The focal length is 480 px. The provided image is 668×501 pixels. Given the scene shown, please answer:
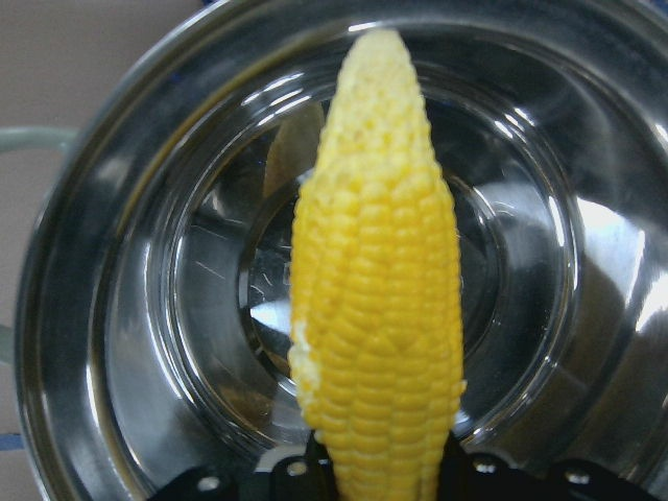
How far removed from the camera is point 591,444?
209mm

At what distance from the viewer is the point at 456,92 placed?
0.667ft

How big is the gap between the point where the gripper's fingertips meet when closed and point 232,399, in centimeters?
10.3

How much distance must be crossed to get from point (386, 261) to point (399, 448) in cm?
4.4

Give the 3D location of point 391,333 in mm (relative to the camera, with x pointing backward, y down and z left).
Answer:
(-106, 18, -12)

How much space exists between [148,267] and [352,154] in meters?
0.096

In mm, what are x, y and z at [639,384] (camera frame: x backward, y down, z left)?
(-199, 54, -125)

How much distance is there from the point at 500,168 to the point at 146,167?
0.545 ft

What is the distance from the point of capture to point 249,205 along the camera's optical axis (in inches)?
8.63

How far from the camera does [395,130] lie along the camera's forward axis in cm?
11.3

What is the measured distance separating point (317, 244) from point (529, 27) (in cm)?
9.8

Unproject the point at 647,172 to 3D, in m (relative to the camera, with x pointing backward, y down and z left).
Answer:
(-0.176, -0.029, -0.113)

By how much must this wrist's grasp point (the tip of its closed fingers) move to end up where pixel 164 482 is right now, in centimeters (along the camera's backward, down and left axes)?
(-0.7, 2.2, 7.2)

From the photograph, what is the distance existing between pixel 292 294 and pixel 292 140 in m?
0.108

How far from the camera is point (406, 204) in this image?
0.339ft

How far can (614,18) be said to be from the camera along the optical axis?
13.7cm

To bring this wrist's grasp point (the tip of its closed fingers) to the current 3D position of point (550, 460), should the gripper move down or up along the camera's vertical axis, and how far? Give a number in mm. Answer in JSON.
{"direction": "down", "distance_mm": 41}

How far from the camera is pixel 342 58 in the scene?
150 millimetres

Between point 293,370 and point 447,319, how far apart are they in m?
0.040

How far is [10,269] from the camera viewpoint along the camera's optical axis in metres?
0.252

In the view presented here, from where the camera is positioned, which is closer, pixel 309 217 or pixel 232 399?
pixel 309 217

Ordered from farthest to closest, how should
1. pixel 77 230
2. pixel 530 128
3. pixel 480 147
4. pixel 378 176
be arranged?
pixel 480 147, pixel 530 128, pixel 77 230, pixel 378 176

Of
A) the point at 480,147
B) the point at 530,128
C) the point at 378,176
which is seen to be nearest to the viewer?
the point at 378,176

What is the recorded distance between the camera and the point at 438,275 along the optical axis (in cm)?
10.7

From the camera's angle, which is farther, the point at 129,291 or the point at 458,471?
the point at 129,291

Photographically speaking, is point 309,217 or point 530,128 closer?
point 309,217

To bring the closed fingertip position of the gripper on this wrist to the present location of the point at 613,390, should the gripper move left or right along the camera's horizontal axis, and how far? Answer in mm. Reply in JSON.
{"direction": "right", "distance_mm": 106}
